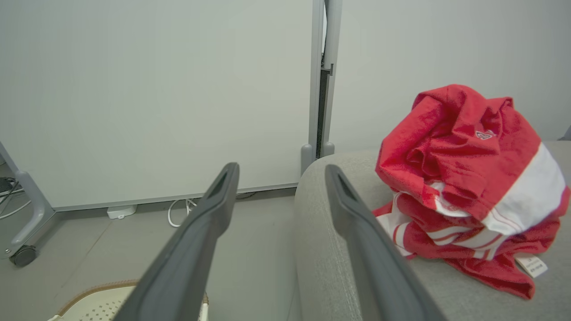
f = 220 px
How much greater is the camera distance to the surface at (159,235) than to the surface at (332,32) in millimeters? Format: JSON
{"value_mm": 148}
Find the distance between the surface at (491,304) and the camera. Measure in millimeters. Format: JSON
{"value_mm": 194}
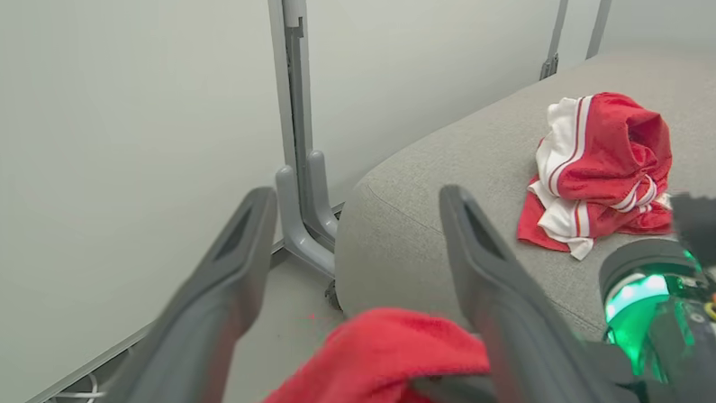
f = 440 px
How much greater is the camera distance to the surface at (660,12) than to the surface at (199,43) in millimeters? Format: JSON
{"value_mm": 556}
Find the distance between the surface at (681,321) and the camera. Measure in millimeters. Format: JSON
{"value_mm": 138}
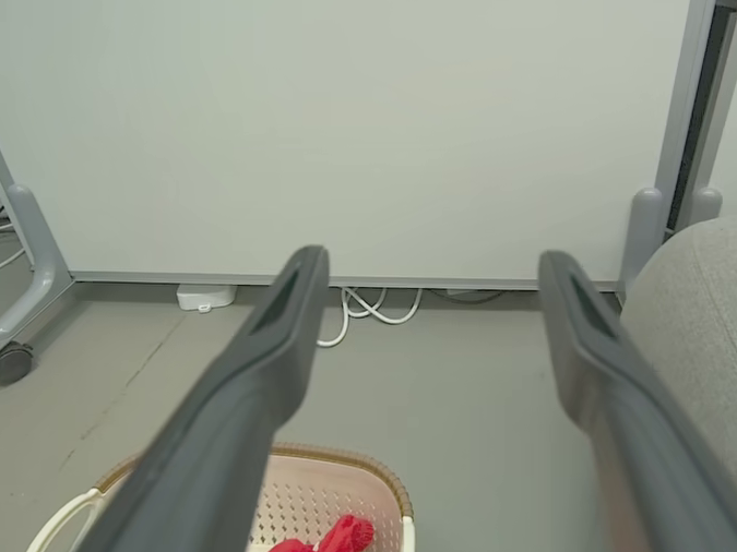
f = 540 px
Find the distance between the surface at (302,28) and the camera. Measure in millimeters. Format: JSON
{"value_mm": 661}
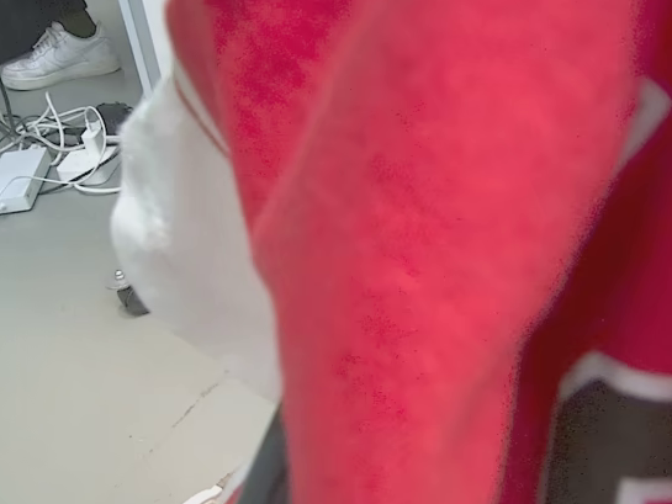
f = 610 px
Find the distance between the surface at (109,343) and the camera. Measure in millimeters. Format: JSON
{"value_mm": 854}
